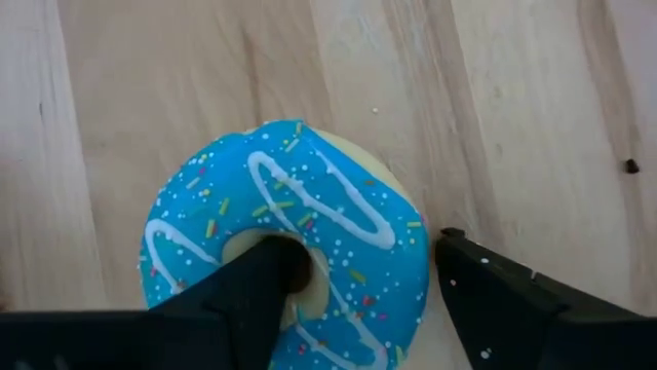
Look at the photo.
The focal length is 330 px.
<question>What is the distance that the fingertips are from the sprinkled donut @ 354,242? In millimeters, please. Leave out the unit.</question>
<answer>33</answer>
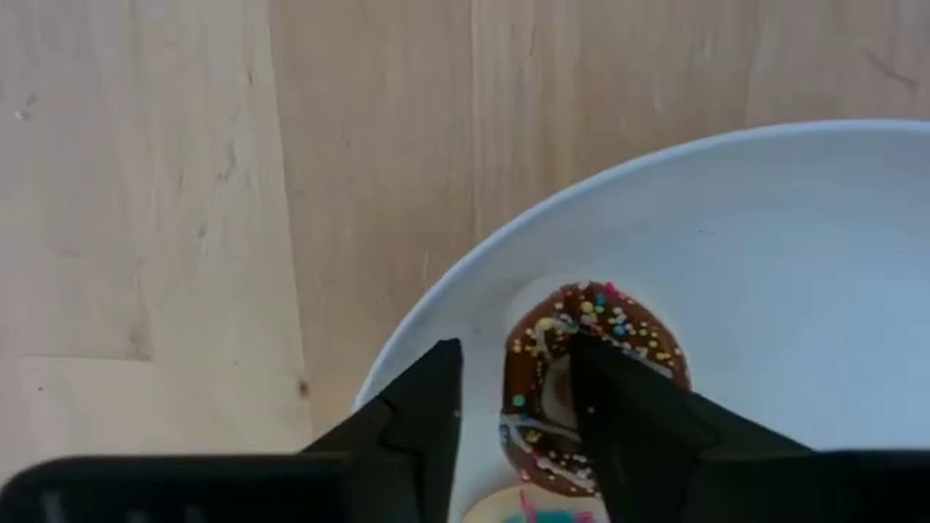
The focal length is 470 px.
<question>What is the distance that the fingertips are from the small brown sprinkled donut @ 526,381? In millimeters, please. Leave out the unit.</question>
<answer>10</answer>
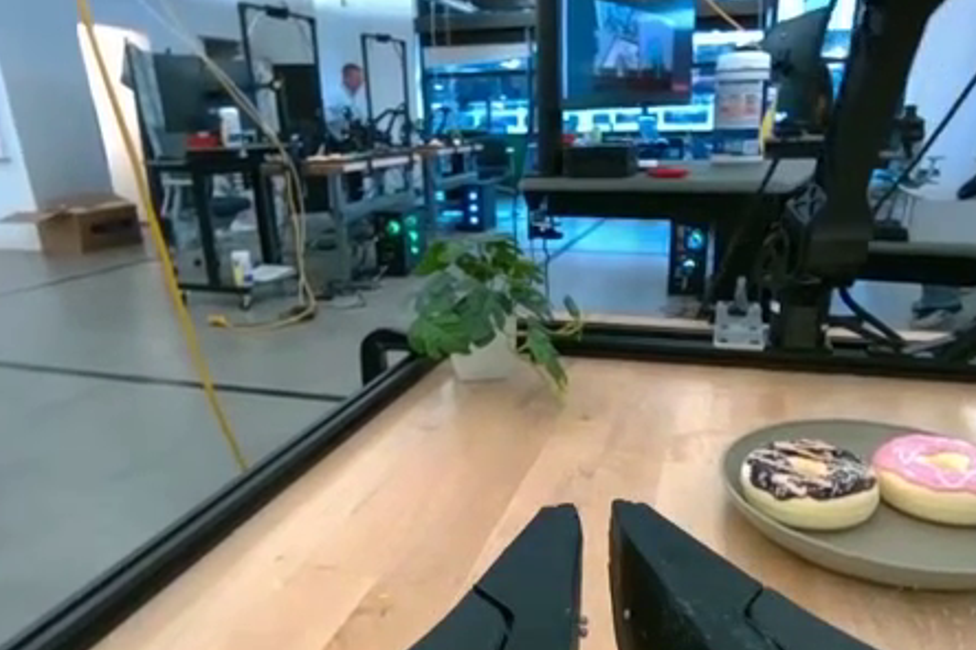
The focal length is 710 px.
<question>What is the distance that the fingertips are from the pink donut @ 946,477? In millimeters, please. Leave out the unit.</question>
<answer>385</answer>
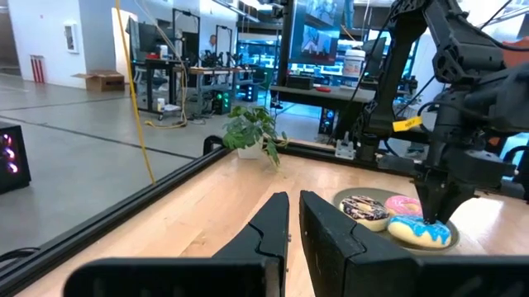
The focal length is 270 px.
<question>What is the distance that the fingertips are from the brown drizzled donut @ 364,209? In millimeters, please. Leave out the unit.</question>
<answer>358</answer>
